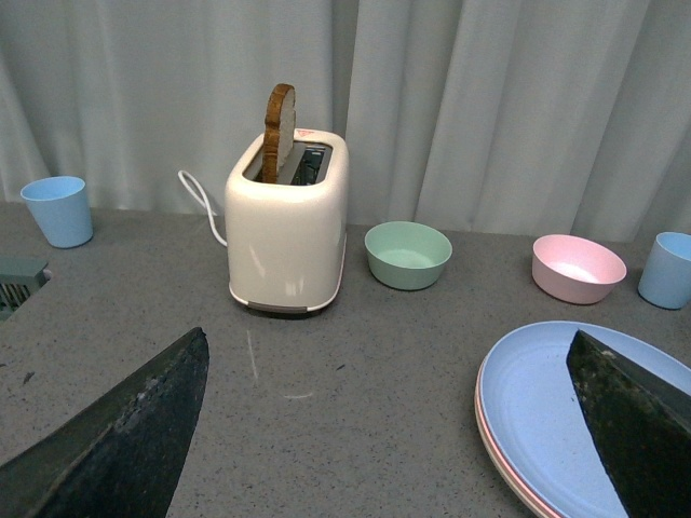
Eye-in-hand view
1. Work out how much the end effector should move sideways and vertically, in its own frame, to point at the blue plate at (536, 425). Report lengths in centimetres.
You'd move 16.8 centimetres to the right and 26.2 centimetres down.
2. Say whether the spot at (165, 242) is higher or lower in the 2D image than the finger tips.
In the 2D image, the spot at (165, 242) appears higher than the finger tips.
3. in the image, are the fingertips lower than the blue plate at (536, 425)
No.
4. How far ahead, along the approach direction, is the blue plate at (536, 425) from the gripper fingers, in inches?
7.5 inches from the fingertips.
